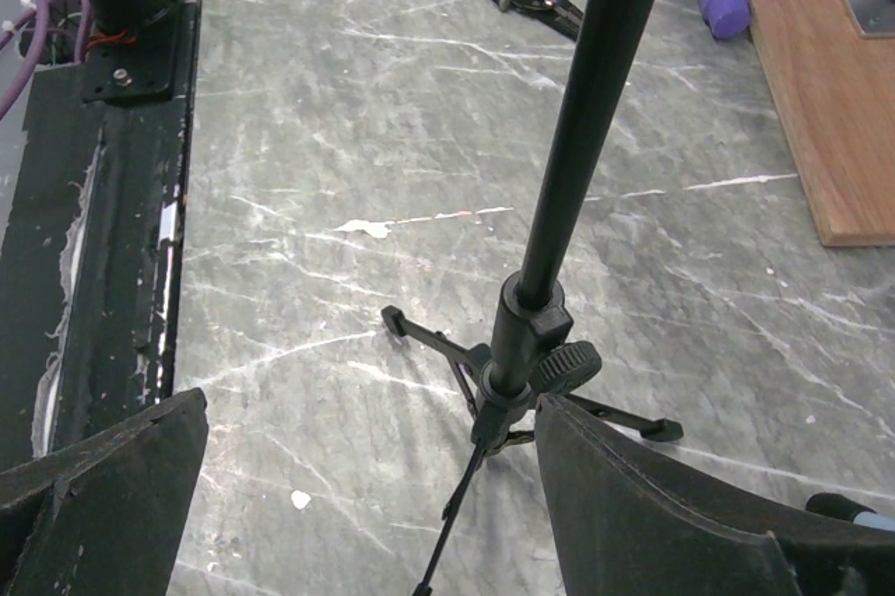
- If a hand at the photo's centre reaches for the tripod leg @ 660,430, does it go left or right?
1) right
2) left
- 1
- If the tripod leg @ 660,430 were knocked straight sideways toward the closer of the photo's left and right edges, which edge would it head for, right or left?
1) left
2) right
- 2
